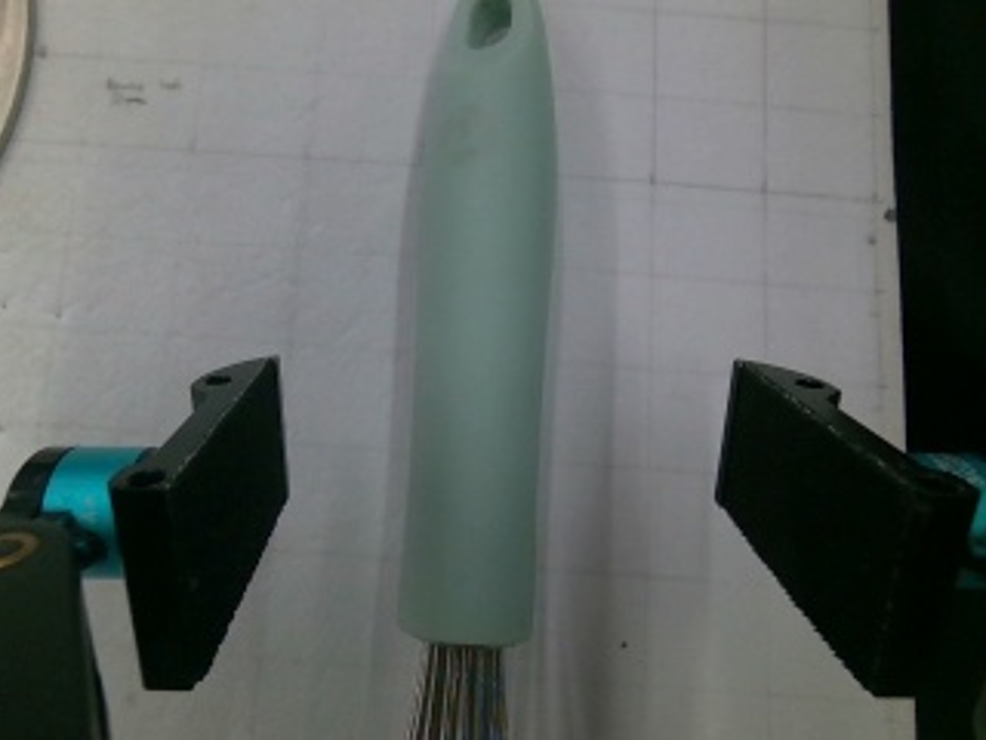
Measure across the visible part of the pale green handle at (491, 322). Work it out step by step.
True span ≈ 2.2 cm
Endpoints: (417, 318), (547, 325)
Span in pixels = √((547 - 417)² + (325 - 318)²) = 130 px
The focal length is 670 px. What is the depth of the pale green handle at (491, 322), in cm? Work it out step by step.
Distance from the camera = focal length · true span / span in pixels = 670 · 2.2 / 130 = 11.3 cm
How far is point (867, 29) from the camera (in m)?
0.144
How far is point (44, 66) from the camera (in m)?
0.140
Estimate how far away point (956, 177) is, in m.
0.243
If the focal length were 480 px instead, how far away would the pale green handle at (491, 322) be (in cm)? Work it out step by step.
Distance from the camera = focal length · true span / span in pixels = 480 · 2.2 / 130 = 8.1 cm
